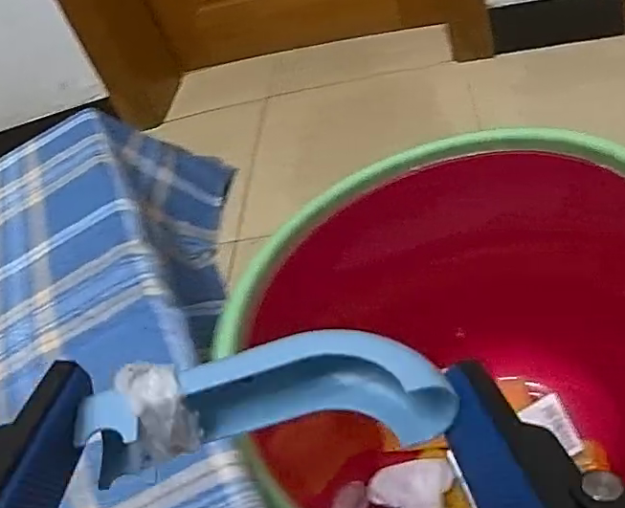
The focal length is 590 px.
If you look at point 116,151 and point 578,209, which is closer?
point 578,209

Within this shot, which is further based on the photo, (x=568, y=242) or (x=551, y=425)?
(x=551, y=425)

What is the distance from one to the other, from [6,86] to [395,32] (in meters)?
1.099

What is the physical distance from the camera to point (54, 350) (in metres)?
0.277

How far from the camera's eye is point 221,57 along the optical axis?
5.283 ft

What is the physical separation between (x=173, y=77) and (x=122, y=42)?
252 millimetres

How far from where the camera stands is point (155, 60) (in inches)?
60.03

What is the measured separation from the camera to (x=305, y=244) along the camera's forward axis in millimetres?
324

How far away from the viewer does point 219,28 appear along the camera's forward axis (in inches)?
60.64

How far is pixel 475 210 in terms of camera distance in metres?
0.344

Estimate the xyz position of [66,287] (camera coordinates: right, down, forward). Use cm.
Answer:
(-13.7, 2.0, 30.9)

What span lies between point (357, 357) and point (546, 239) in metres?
0.263

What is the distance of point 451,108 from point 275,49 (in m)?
0.601

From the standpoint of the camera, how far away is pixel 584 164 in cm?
28.5

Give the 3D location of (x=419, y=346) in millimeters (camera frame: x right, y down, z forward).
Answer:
(78, 67, 418)

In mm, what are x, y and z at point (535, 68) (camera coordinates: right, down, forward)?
(515, -413, 1224)

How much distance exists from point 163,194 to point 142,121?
112.4 cm

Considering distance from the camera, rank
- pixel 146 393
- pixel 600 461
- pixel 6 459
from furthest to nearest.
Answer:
pixel 600 461 → pixel 146 393 → pixel 6 459

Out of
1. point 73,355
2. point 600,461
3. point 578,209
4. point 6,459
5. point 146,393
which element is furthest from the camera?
point 600,461

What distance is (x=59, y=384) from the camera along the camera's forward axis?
10.1cm

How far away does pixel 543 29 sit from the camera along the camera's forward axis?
4.021ft

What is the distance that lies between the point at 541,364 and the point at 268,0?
1.324 metres

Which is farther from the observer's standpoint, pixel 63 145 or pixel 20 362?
pixel 63 145
